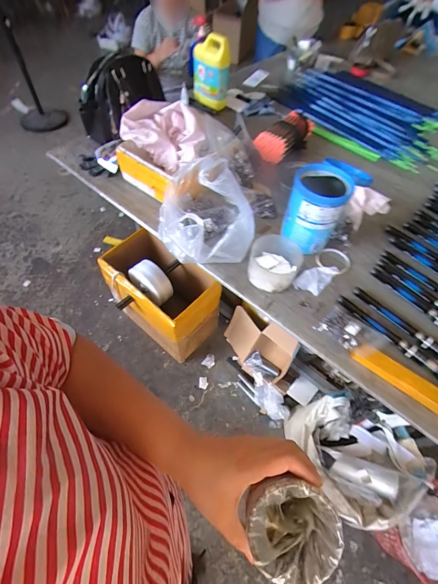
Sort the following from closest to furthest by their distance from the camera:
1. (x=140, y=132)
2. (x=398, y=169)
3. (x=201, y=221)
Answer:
(x=201, y=221)
(x=140, y=132)
(x=398, y=169)

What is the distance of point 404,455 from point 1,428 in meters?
1.053

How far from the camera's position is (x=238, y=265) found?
2.367ft

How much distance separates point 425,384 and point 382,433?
1.413 feet

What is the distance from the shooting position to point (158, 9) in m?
1.379

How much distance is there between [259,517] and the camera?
26.7cm

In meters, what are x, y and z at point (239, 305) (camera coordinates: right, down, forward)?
(0.089, 0.058, 1.264)

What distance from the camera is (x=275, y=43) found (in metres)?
1.545

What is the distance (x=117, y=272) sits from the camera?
1.171 meters

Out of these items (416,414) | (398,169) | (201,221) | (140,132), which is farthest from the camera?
(398,169)

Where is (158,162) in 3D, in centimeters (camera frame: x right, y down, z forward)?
(-17.3, -37.4, 84.6)

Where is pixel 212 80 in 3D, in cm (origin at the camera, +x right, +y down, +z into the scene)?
(-2.1, -75.0, 104.0)

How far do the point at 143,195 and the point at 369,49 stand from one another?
140.4cm

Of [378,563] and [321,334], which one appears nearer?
[321,334]

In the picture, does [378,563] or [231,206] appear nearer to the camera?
[231,206]

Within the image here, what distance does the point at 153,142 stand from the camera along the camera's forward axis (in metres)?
0.822

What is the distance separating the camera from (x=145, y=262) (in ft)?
3.848

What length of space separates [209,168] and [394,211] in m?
0.568

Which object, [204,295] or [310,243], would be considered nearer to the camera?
[310,243]

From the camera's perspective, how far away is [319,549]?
0.264 m

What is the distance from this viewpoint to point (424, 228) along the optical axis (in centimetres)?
81.3

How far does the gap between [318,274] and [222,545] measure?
1.000m

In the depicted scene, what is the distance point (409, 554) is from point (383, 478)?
352 mm
